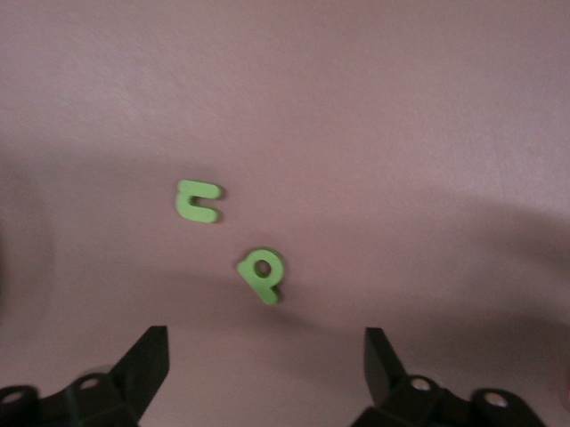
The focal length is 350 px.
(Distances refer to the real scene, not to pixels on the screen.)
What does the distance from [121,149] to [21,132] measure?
62 mm

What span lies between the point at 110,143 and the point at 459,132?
20.7 centimetres

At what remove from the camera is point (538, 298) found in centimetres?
21.3

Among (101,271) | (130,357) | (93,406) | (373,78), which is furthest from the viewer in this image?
(101,271)

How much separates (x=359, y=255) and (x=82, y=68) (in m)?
0.199

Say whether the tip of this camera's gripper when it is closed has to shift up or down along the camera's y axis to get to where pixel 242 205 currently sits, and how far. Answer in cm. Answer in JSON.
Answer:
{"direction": "up", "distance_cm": 7.0}

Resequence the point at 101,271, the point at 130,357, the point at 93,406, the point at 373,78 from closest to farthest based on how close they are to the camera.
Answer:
the point at 93,406, the point at 130,357, the point at 373,78, the point at 101,271

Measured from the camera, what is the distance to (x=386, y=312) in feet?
0.711

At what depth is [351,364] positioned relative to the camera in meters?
0.222

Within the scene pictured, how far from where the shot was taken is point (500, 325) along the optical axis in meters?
0.216

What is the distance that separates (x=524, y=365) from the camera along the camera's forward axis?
0.719ft

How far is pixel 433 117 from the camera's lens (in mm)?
199

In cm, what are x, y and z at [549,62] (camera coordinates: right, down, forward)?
(14.8, -8.7, 19.3)

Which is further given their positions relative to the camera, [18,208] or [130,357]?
[18,208]

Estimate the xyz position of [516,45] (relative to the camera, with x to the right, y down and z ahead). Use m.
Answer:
(0.128, -0.097, 0.192)

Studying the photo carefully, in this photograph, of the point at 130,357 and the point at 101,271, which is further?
the point at 101,271

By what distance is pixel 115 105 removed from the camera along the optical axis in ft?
0.668

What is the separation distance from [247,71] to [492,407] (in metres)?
0.190

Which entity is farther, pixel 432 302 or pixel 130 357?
pixel 432 302

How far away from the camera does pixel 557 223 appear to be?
206 millimetres

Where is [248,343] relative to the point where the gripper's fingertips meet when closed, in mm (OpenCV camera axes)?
(-15, 20, 58)

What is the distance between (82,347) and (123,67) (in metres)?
0.180

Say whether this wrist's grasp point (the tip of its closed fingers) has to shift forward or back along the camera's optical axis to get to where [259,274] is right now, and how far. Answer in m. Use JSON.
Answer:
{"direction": "forward", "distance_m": 0.047}

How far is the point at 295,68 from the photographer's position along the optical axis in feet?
0.648

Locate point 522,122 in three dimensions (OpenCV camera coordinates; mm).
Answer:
(136, -55, 198)

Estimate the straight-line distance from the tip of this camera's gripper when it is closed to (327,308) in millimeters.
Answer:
64

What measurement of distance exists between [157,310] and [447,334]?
18.6 centimetres
